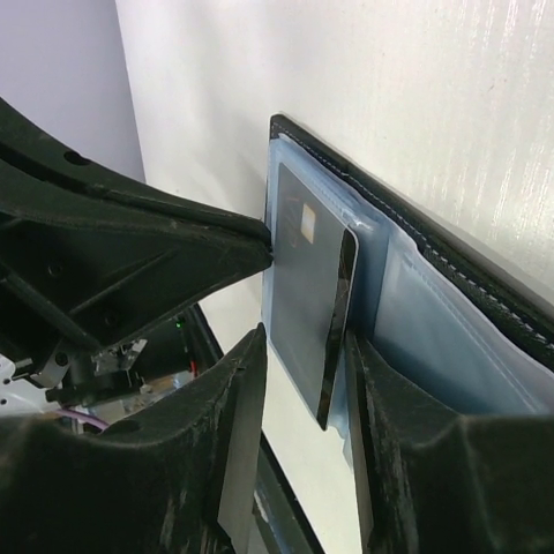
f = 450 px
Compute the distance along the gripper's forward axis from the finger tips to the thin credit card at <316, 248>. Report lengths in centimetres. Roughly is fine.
~2 cm.
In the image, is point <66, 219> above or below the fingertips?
Above.
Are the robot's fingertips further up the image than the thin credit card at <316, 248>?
No.
